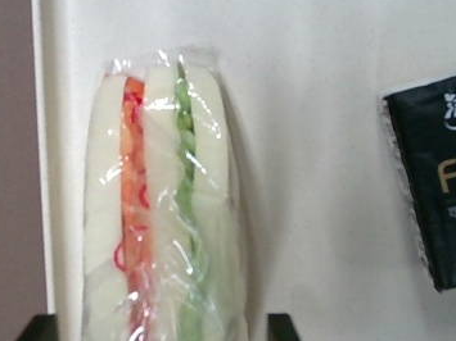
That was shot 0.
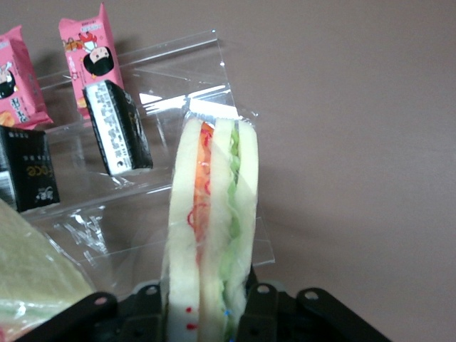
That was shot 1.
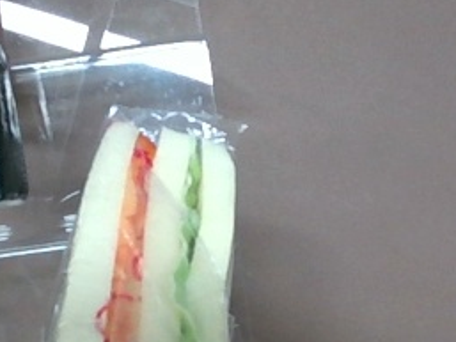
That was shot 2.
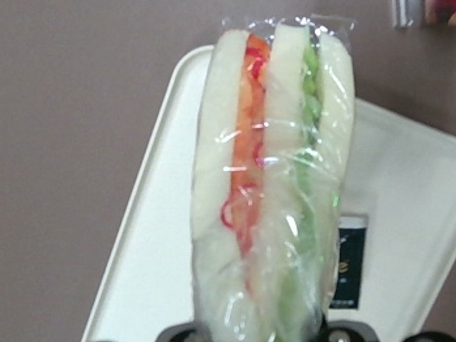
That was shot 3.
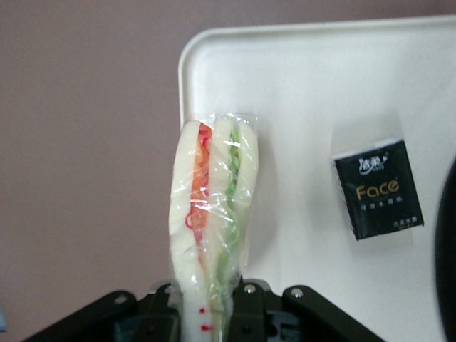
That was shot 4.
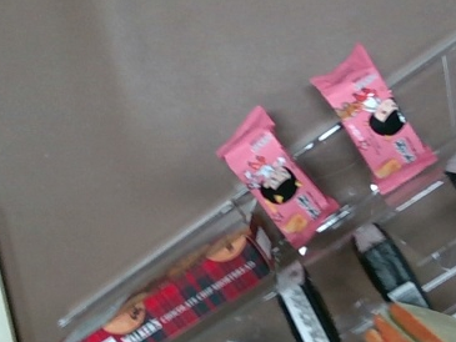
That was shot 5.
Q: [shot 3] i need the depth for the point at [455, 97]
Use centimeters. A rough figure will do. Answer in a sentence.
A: That's 37 cm.
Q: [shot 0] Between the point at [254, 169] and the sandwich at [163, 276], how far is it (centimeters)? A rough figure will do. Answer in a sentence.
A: It's about 6 cm.
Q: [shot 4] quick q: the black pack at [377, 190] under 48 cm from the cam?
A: Yes.
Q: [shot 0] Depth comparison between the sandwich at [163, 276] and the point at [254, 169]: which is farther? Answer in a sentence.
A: The point at [254, 169] is farther.
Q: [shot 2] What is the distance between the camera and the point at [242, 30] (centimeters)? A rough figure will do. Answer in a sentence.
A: The camera is 41 cm from the point at [242, 30].
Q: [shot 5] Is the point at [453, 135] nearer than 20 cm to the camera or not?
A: No.
